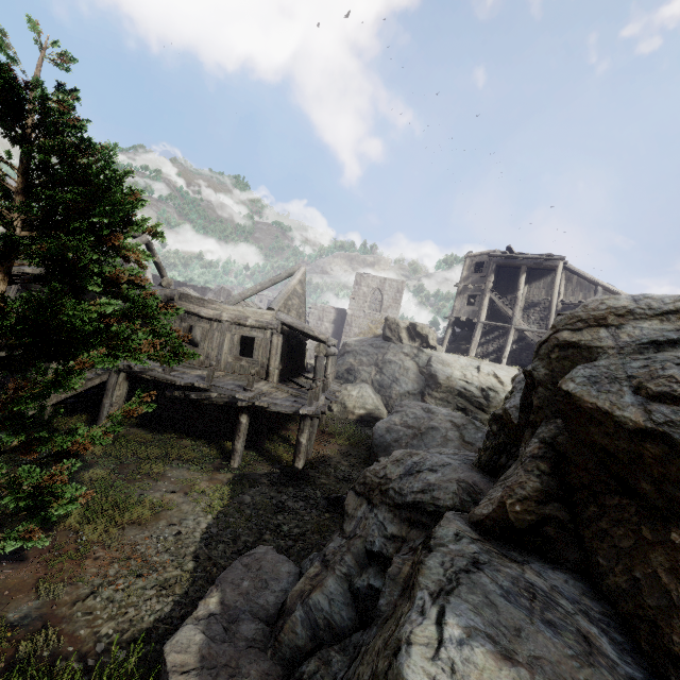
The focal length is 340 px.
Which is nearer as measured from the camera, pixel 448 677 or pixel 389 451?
pixel 448 677

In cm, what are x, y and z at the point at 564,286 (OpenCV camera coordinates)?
(1723, -411, 2606)

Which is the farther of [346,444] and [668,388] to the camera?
[346,444]

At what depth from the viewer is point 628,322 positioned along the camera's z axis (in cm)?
404

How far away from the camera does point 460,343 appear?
29.3 meters

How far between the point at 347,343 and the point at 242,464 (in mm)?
17493

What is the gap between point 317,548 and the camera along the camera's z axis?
818cm

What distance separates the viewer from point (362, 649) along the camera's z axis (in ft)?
12.5

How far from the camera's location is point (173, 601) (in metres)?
6.00

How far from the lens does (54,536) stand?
698 cm

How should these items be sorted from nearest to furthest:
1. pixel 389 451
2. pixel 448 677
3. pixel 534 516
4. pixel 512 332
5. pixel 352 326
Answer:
pixel 448 677 → pixel 534 516 → pixel 389 451 → pixel 512 332 → pixel 352 326

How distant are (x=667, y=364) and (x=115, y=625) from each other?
8.20 metres

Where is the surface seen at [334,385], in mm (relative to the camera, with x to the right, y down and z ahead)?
(-368, 2843, 21406)

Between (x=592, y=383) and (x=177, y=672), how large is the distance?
5.71 metres

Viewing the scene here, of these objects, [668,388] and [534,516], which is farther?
[534,516]

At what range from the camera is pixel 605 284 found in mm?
24625

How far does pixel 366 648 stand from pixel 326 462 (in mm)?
10173

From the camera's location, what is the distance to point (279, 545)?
8047 mm

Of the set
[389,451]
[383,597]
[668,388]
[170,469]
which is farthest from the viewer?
[389,451]

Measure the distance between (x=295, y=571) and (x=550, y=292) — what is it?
27727 mm

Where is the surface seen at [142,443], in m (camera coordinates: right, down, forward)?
(-7.14, 3.75, 12.31)

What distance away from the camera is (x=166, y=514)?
8445 millimetres

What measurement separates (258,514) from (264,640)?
4699 mm
